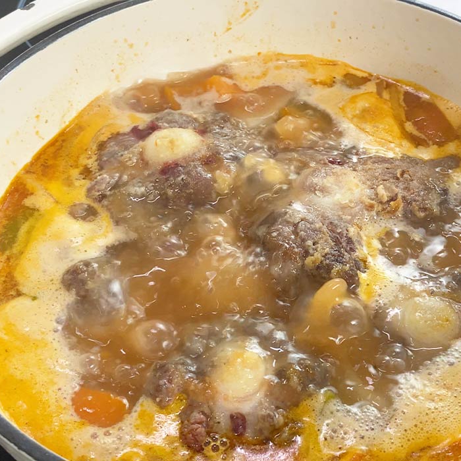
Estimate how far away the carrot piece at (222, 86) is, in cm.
45.6
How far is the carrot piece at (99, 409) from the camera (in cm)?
31.5
